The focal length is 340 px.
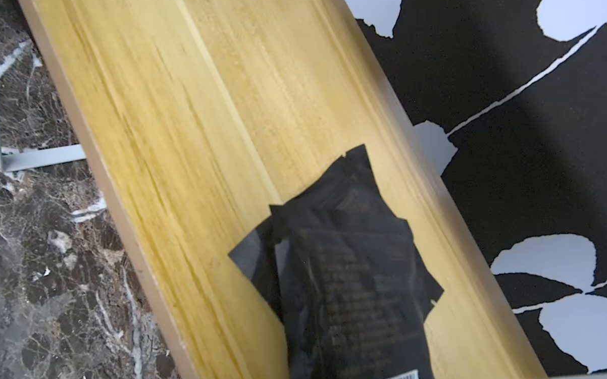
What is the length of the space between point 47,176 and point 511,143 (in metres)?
0.44

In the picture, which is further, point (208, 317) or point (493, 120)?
point (493, 120)

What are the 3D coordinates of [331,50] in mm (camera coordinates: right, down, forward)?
(13, -72, 212)

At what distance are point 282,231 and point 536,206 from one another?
0.38 meters

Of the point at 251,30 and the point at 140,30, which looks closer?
the point at 140,30

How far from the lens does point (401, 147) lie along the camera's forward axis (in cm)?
21.8

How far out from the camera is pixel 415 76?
0.46m

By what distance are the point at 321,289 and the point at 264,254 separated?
2.2cm

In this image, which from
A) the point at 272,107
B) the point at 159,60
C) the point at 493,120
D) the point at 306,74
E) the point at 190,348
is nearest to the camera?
the point at 190,348

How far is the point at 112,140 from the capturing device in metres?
0.10

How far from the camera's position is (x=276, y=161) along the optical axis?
0.14 metres

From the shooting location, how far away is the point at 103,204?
241mm

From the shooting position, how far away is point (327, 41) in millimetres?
214

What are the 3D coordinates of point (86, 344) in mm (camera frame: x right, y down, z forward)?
(-143, 95, 192)

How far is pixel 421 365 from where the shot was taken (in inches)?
4.98

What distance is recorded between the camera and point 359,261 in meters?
0.13

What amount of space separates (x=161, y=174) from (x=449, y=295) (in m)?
0.15

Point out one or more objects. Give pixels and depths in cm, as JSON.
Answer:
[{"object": "shelf", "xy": [182, 85], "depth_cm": 12.5}]
